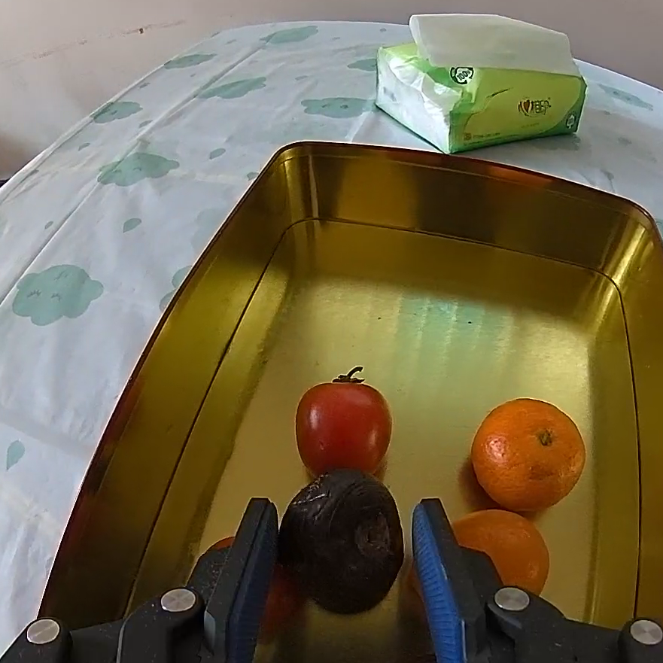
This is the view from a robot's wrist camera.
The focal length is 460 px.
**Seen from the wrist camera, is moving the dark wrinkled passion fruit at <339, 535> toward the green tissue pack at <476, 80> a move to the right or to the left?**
right

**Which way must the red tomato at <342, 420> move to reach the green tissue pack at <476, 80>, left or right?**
right

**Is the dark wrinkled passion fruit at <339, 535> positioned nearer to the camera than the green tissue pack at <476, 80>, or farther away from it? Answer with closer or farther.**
closer

